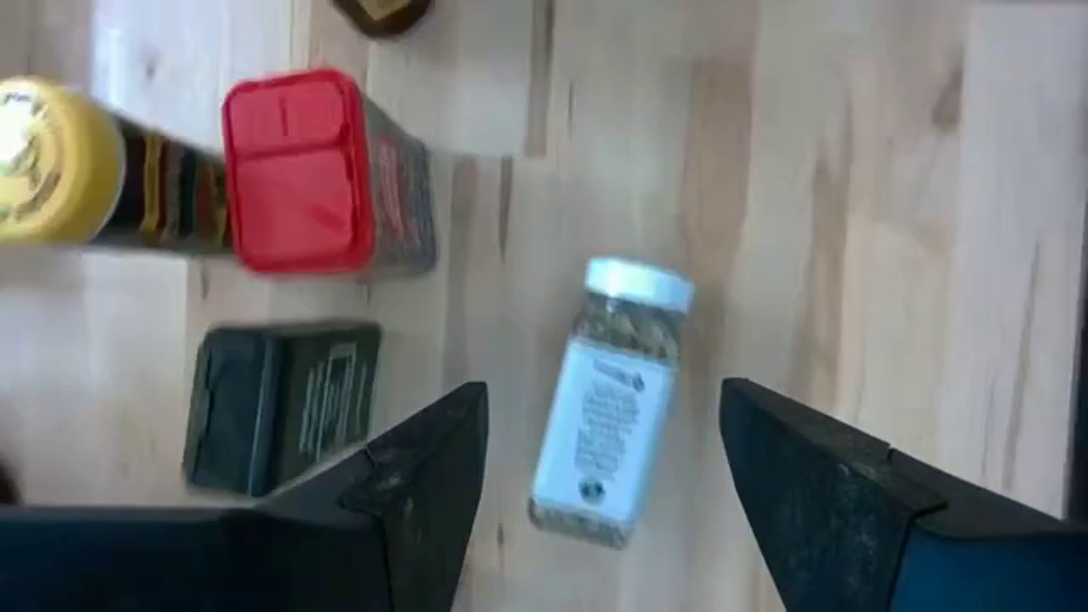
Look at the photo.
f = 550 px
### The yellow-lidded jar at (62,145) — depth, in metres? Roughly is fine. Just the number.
0.15

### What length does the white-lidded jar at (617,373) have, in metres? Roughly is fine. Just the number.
0.11

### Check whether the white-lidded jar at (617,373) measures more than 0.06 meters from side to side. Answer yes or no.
no

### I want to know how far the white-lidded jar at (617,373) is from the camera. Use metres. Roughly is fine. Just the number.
0.21

